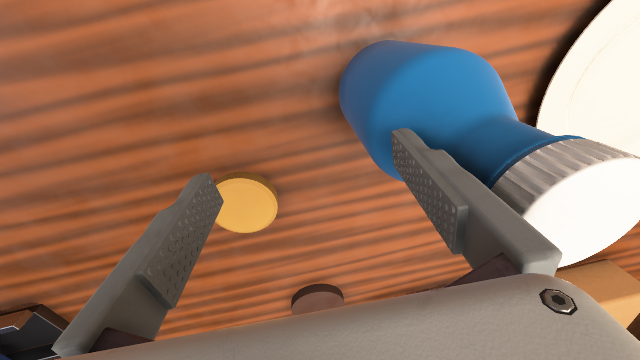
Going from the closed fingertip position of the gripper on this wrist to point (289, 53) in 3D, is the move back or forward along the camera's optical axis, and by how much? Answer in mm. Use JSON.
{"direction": "forward", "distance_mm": 100}

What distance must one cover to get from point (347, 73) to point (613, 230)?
20.6cm

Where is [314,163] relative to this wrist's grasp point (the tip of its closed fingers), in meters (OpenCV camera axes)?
(0.003, -0.014, 0.166)

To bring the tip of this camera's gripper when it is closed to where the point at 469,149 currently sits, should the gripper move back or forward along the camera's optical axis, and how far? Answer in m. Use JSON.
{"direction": "back", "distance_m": 0.033}

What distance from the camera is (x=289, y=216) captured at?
0.351 metres

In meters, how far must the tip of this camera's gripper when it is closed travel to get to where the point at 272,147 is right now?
0.159

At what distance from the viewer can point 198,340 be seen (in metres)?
0.047

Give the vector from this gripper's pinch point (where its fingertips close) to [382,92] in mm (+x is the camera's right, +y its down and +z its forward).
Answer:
(50, -48, 11)

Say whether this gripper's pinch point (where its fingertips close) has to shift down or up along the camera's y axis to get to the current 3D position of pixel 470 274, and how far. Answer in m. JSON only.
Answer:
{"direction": "down", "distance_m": 0.030}

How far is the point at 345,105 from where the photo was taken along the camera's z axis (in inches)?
9.20

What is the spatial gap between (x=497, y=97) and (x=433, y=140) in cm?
3.8

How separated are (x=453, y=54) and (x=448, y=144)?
0.060 metres

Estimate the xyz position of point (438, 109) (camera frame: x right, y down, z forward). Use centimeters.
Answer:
(6.2, -3.7, 13.1)

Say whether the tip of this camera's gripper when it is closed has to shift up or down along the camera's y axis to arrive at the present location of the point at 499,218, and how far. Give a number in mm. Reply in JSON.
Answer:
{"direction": "down", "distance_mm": 17}

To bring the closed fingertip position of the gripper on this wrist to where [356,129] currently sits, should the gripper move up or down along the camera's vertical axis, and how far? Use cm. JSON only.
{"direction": "up", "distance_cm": 3.5}

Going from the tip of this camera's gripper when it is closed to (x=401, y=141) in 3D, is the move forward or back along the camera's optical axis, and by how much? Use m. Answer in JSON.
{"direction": "back", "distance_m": 0.022}

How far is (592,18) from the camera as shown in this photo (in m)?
0.260

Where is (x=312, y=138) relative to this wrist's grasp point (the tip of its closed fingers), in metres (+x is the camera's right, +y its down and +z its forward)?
(0.001, -0.042, 0.148)

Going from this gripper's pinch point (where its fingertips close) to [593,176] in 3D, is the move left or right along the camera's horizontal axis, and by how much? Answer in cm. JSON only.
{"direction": "right", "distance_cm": 9.4}

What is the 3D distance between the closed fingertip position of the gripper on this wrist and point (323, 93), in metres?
0.151
